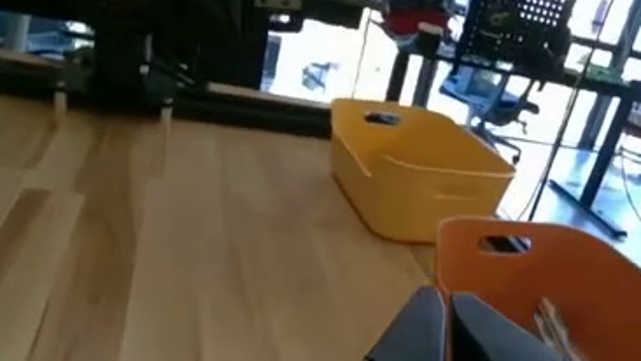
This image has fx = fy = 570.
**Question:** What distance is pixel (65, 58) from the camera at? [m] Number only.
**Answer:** 0.741

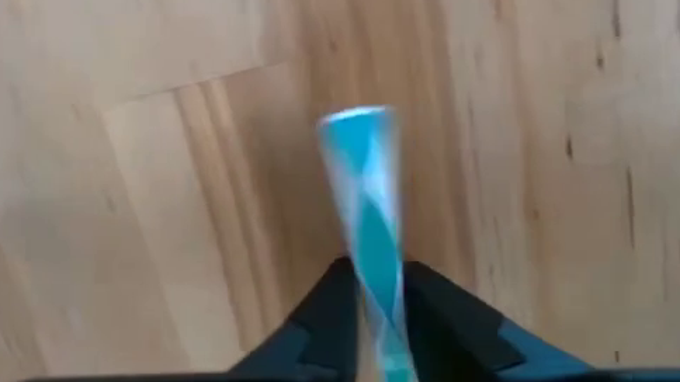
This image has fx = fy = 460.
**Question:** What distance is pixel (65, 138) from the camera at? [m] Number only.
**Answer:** 0.092

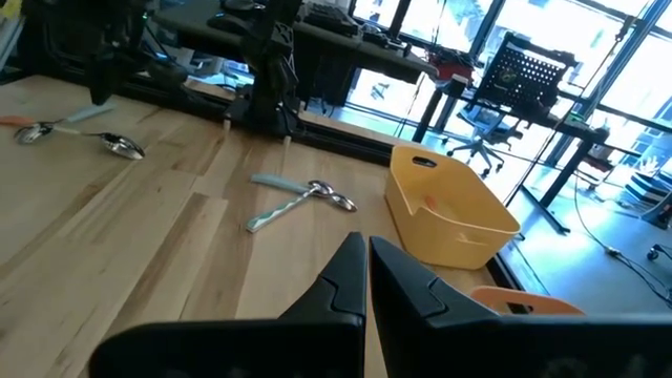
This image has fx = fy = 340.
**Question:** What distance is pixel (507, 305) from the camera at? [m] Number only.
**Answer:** 0.323

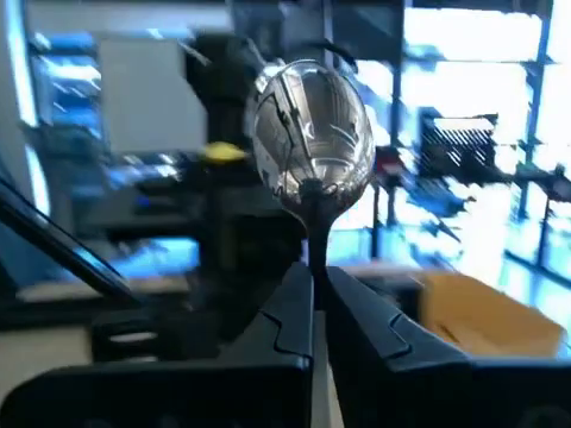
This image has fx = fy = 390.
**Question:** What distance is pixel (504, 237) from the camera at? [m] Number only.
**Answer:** 3.510

